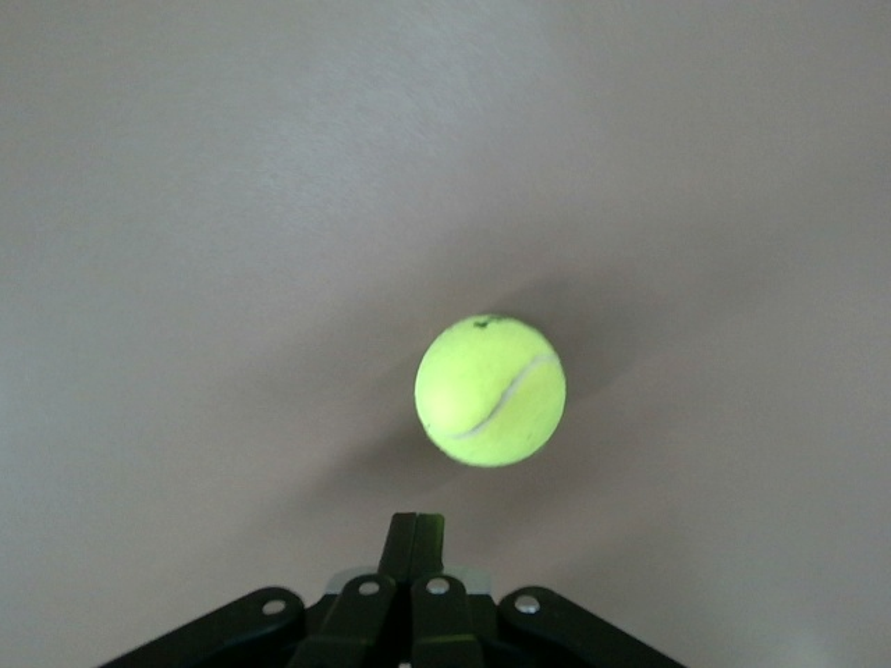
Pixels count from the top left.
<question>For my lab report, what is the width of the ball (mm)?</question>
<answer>The real width of the ball is roughly 65 millimetres.</answer>
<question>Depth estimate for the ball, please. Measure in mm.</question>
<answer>Relative to the camera, the ball sits at a depth of 217 millimetres.</answer>
